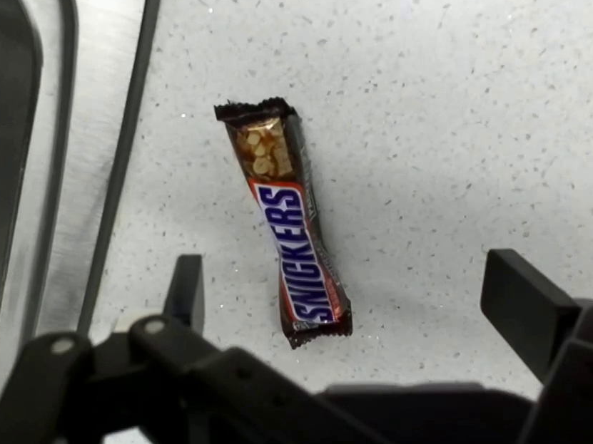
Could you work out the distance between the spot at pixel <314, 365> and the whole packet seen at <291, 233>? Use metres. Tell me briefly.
About 0.101 m apart.
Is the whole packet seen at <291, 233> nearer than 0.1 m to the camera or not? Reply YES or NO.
NO
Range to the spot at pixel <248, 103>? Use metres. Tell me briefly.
Maybe 0.256 m.
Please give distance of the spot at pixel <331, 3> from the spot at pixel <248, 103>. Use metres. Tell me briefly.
The distance is about 0.059 m.
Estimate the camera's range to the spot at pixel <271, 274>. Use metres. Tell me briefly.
It's 0.289 m away.
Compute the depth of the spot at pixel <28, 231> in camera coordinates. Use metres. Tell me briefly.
The camera is 0.270 m from the spot at pixel <28, 231>.
